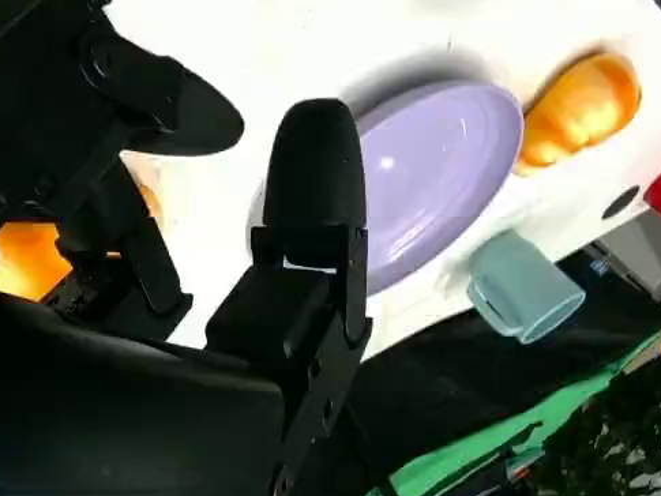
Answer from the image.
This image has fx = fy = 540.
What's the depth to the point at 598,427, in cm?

423.8 centimetres.

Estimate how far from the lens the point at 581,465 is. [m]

4.258 metres.

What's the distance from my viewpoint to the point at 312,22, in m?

0.237 metres.

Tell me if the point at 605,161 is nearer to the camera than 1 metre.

Yes.

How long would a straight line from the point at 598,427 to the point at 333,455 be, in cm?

410.7 centimetres.

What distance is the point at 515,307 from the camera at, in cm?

52.1 centimetres.

